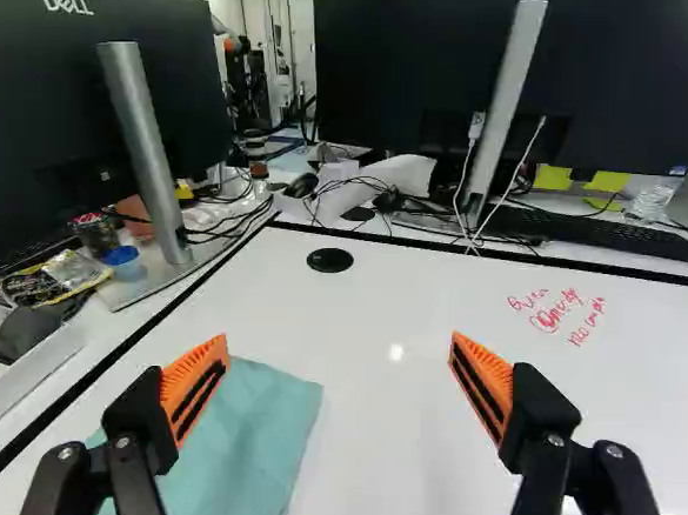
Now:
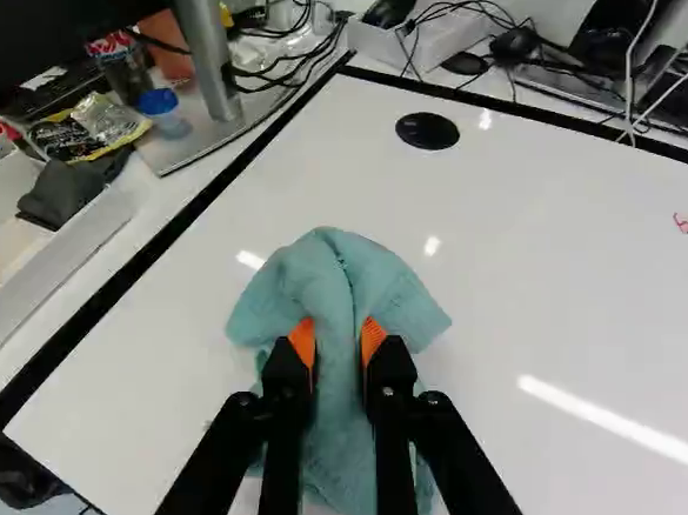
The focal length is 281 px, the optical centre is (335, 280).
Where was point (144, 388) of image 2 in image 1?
hidden
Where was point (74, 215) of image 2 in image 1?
[30, 350]
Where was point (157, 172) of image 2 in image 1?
[111, 308]
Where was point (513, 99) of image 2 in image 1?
[390, 234]
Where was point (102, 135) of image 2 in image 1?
[68, 283]
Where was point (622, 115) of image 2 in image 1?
[464, 236]
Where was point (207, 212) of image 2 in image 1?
[148, 335]
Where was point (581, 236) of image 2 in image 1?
[440, 322]
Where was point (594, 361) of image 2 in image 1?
[454, 415]
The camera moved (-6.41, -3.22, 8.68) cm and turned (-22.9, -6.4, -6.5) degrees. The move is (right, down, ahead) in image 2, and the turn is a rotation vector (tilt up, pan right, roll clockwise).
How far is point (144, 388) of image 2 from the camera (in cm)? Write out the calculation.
Match in image 1: hidden, so can't triangulate
Depth by eye ≈ 19.8 cm
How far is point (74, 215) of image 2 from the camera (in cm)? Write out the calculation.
Match in image 1: (30, 350)
Lens distortion: too large to triangulate
Depth by eye ≈ 25.5 cm
